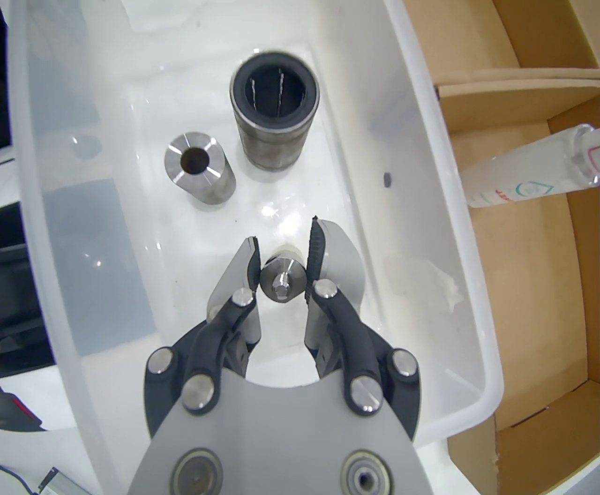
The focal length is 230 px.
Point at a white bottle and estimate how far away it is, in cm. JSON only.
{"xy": [520, 186], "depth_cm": 14.7}
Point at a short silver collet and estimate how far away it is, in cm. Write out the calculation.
Pixel: (199, 169)
Endpoints: (172, 181), (226, 157)
Size in the image = sqrt((226 - 172)^2 + (181 - 157)^2) = 59 px
Physical size: about 3.7 cm
Distance from the camera = focal length * physical size / size in the image = 230 * 3.7 / 59 = 14.4 cm
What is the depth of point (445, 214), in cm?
10.8
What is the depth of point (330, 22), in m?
0.161
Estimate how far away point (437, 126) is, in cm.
10.4
